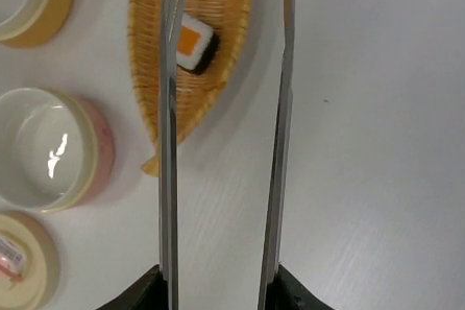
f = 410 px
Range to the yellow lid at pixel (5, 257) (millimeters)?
About 423 mm.

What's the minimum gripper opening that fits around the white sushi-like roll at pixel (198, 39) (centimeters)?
About 3.4 cm, judging by the image.

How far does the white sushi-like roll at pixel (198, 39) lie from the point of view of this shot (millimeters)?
Maybe 346 mm.

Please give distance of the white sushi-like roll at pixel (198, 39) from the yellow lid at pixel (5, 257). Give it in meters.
Best guess: 0.294 m.

